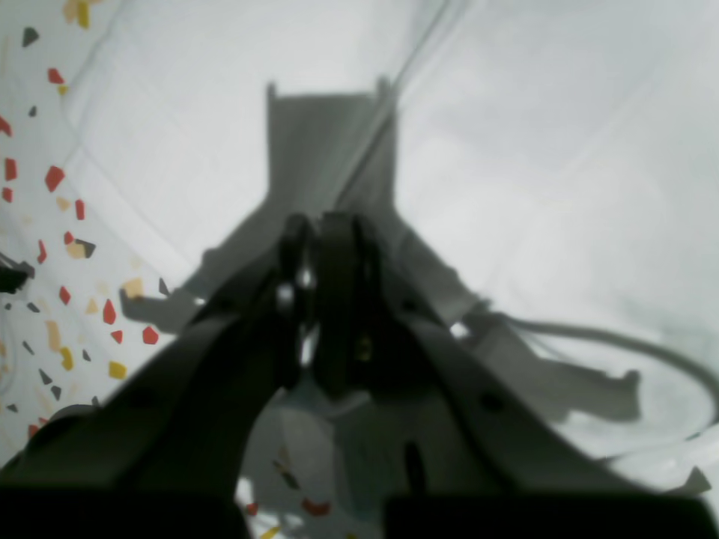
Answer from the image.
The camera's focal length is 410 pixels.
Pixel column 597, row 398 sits 13.0 cm from the camera.
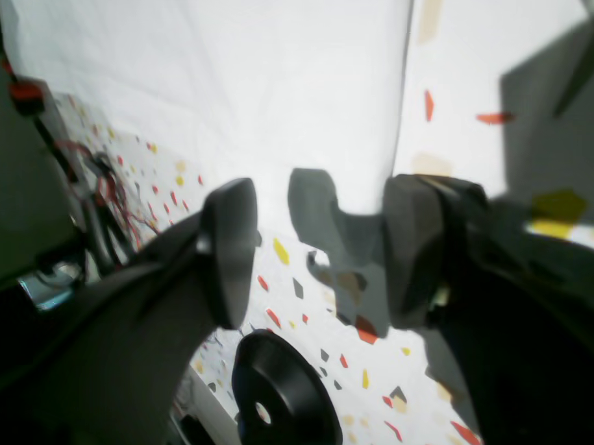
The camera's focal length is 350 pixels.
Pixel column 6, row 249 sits 65.5 cm from the camera.
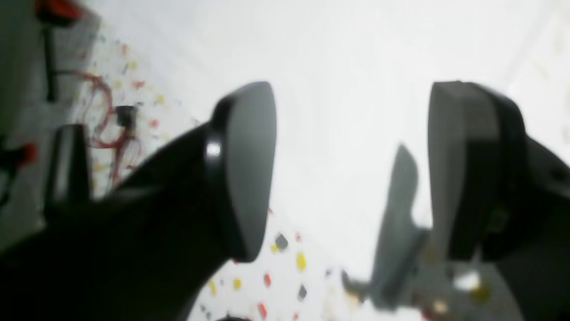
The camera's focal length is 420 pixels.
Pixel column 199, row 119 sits 40.2 cm from the camera.
